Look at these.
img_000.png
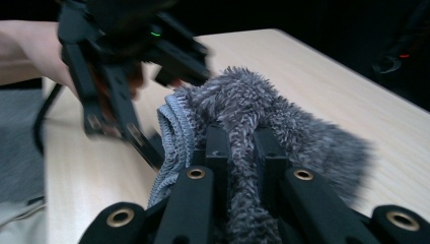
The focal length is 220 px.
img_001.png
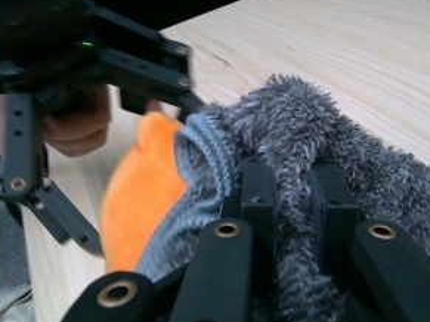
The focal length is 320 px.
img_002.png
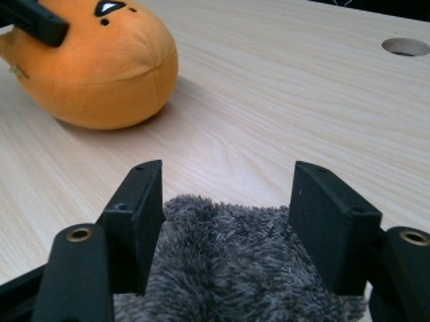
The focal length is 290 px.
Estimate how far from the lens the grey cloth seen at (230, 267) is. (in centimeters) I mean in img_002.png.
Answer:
13.4 cm
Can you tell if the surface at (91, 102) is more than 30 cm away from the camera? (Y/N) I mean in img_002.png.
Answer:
N
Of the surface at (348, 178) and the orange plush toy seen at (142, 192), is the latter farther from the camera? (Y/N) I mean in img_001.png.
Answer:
Y
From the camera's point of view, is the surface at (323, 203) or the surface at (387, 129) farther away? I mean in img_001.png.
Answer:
the surface at (387, 129)
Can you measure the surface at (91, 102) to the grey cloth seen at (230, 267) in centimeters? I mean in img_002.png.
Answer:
16.5 cm
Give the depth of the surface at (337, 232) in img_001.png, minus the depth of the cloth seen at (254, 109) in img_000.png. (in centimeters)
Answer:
-2.1 cm
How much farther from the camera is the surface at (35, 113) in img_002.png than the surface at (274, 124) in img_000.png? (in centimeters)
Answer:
20.2 cm
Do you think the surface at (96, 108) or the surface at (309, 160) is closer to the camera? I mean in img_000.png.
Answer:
the surface at (309, 160)
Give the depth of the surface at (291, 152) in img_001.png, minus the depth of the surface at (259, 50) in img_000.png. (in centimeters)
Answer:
-45.8 cm
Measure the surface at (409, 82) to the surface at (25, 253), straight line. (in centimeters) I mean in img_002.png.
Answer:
36.2 cm
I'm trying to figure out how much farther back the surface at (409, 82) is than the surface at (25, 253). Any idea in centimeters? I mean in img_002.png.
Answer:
11.4 cm
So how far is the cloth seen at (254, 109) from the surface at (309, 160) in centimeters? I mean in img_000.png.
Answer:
3.4 cm
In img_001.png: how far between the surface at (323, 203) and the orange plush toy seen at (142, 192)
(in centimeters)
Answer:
6.7 cm
